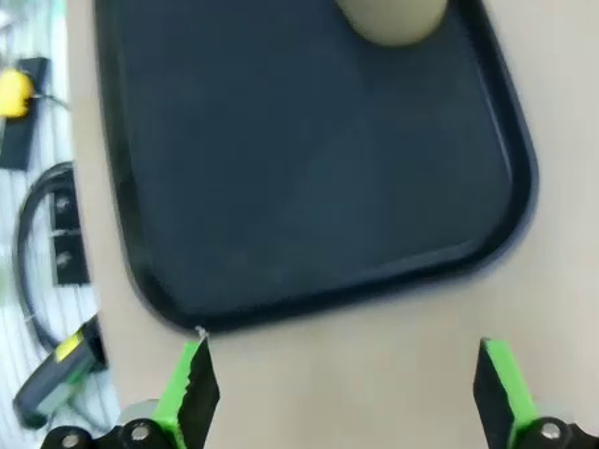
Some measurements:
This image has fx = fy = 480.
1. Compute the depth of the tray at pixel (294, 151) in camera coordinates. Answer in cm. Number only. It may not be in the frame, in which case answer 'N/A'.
28.9
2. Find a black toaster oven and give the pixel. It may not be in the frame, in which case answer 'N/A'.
N/A
